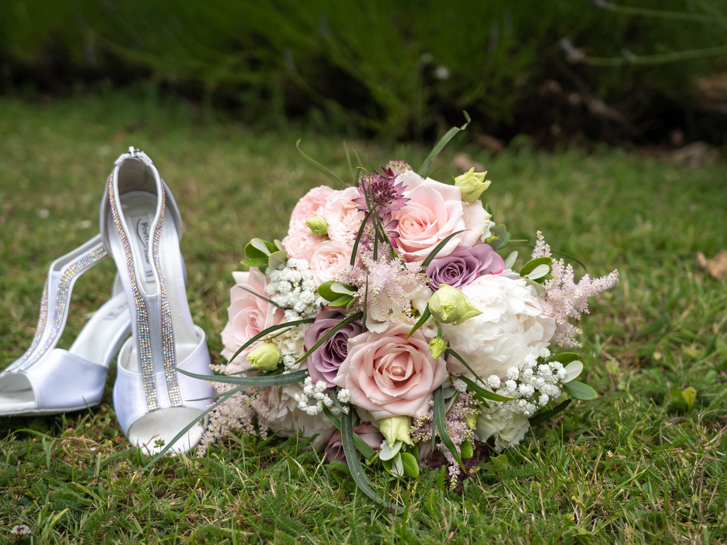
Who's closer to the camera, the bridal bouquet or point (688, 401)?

The bridal bouquet is nearer the lens.

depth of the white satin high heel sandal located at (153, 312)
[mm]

I'd estimate 560 mm.

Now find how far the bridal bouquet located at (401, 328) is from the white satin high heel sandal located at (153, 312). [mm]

I get 185 mm.

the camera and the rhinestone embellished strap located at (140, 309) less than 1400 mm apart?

Yes

